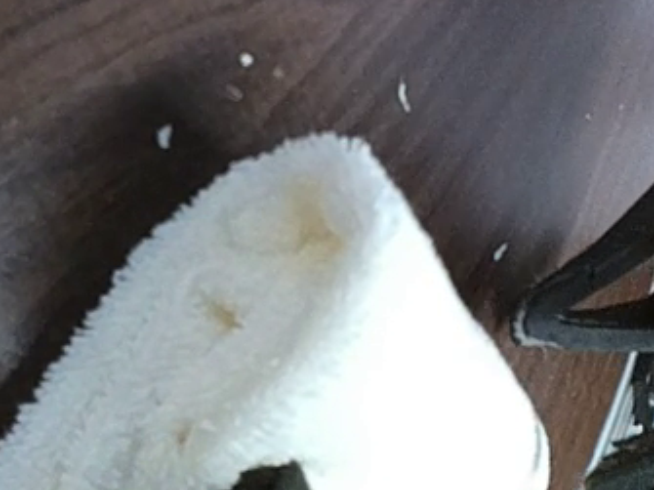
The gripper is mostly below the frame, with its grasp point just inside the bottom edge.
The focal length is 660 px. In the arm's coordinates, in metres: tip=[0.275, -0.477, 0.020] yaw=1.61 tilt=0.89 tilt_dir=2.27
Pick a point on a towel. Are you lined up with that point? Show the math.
Towel: pixel (287, 323)
Where the gripper would land if lowered vertically: (258, 488)
Gap right in the image: about -0.012 m, ignoring height (the point only appears right of the landing spot because of the viewpoint)
Gap up in the image: about 0.031 m
Image right, in the arm's axes = (cos(yaw), sin(yaw)) = (cos(1.61), sin(1.61)) = (-0.039, 0.999)
Image up, in the arm's axes = (-sin(yaw), cos(yaw)) = (-0.999, -0.039)
Move = gap right * image right + gap up * image up = -0.012 * (-0.039, 0.999) + 0.031 * (-0.999, -0.039) = (-0.031, -0.013) m
Goal = tip + move = (0.275, -0.477) + (-0.031, -0.013) = (0.244, -0.490) m
Length of the move = sqrt((-0.031)^2 + (-0.013)^2) = 0.034 m
Lined up (within 0.02 m)? 0.034 >= 0.02, so no
